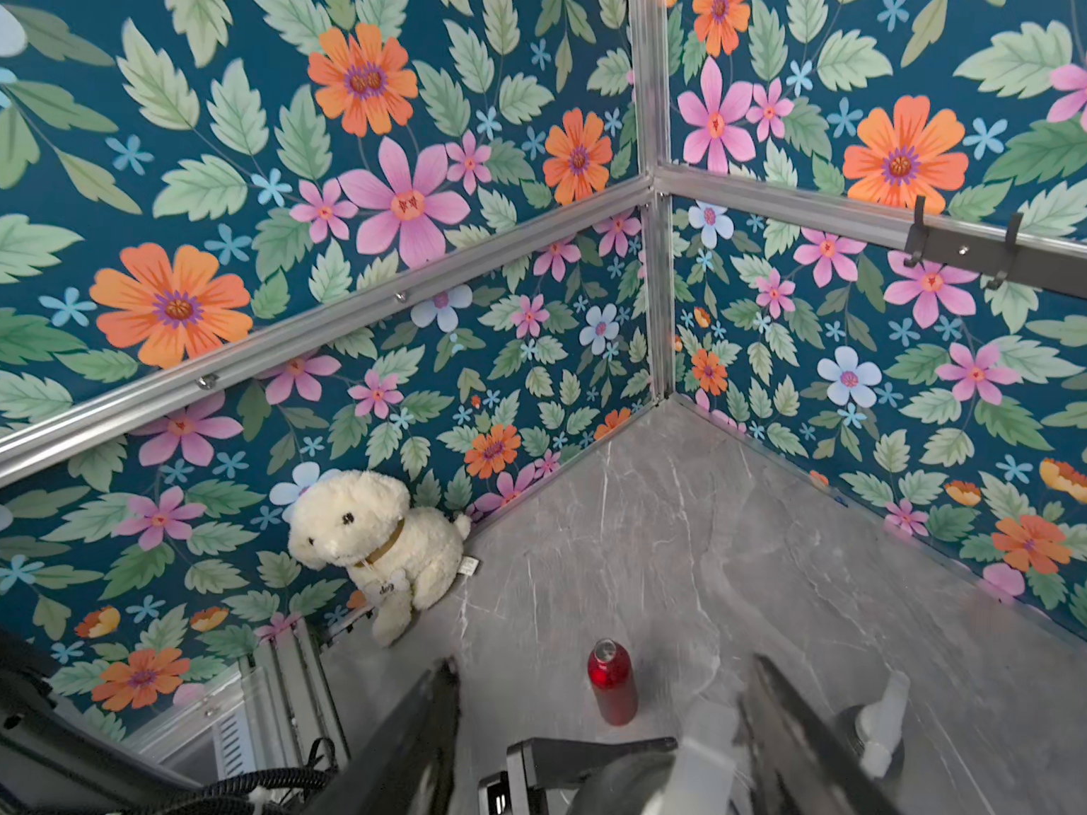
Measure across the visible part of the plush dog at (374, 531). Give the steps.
Actual size ≈ 22.7 cm
Opposite edges: (321, 477), (440, 598)
Apparent size = √((440 − 321)² + (598 − 477)²) = 170 px
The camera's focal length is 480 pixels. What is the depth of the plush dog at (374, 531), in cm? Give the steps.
Depth = focal length × actual size / apparent size = 480 × 22.7 / 170 = 64.1 cm
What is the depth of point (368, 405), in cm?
63.5
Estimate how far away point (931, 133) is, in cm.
46.4
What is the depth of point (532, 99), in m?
0.600
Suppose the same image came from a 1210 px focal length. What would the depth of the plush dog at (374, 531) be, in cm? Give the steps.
Depth = focal length × actual size / apparent size = 1210 × 22.7 / 170 = 161.6 cm
